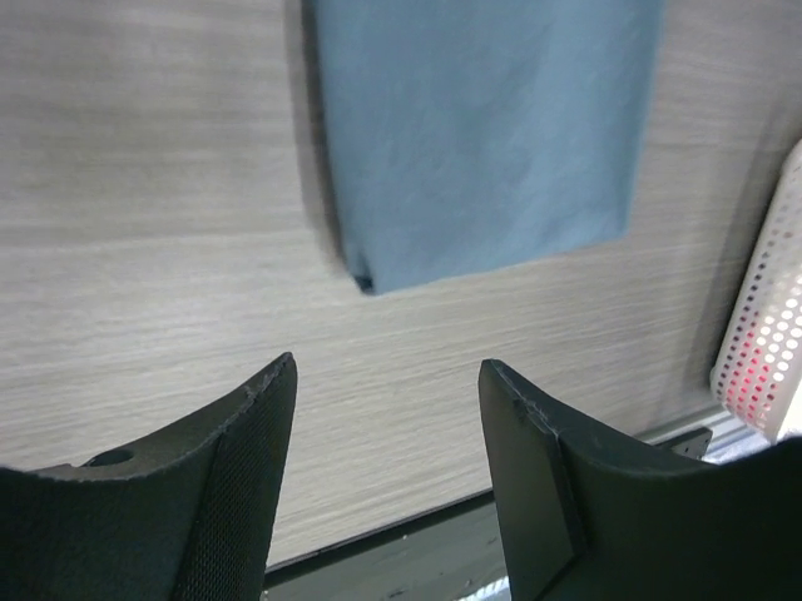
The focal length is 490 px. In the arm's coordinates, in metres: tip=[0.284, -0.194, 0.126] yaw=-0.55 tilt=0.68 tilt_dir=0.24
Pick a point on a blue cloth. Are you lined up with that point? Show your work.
Blue cloth: at (485, 119)
Spot straight below the gripper: (276, 257)
Error right in the picture ≈ 0.106 m
Error up in the picture ≈ 0.063 m
Picture right, in the arm's axes = (cos(yaw), sin(yaw)) = (cos(-0.55), sin(-0.55)) = (0.853, -0.523)
Picture up, in the arm's axes = (-sin(yaw), cos(yaw)) = (0.523, 0.853)
Move = error right × picture right + error up × picture up = 0.106 × (0.853, -0.523) + 0.063 × (0.523, 0.853) = (0.123, -0.002) m
Target = tip + move = (0.284, -0.194) + (0.123, -0.002) = (0.407, -0.196) m
Length of the move = √(0.123² + (-0.002)²) = 0.123 m
Lined up (within 0.02 m)? 0.123 ≥ 0.02, so no
